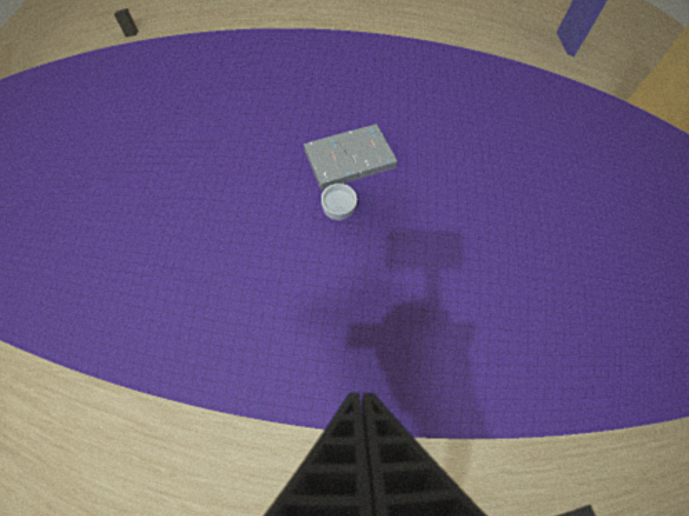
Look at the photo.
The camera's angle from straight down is 20°.
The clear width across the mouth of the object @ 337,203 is 4 cm.
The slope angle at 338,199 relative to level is 1°.
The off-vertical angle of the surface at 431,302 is 90°.
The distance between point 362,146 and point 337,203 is 8 cm.
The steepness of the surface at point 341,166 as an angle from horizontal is 0°.
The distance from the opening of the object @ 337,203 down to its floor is 1 cm.
